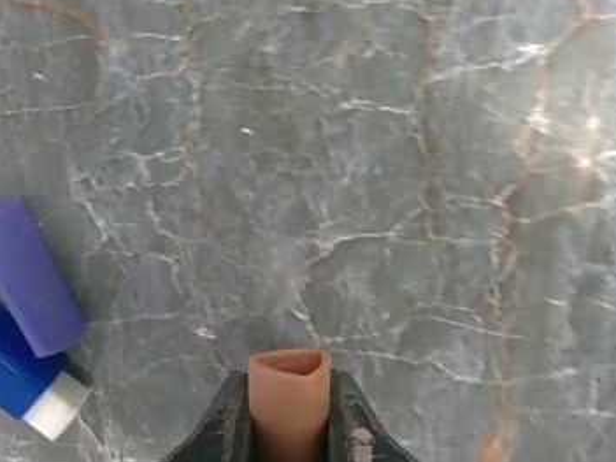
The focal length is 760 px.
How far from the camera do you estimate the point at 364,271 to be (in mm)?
145

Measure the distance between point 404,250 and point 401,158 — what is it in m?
0.02

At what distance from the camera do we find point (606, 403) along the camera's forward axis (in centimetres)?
14.8

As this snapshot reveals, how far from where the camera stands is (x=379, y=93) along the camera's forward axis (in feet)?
0.43

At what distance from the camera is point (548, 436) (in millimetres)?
152

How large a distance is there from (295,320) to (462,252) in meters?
0.04

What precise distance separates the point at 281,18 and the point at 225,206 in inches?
1.40

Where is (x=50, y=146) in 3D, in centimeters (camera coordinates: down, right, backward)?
(-1.6, -4.9, -14.4)

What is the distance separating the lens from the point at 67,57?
137 mm

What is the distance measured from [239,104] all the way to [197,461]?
66mm

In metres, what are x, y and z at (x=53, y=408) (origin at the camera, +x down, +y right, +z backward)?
(0.037, -0.053, -0.153)

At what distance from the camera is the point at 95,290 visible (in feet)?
0.51

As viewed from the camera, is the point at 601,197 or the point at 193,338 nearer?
the point at 601,197

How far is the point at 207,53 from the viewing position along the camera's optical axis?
0.439ft

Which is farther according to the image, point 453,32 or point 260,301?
point 260,301

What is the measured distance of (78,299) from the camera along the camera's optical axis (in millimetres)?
155

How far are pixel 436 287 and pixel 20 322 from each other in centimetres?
8.1

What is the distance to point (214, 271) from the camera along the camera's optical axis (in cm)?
14.9

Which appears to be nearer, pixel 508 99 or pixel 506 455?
pixel 508 99

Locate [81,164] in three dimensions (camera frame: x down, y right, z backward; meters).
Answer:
(-0.012, -0.043, -0.144)
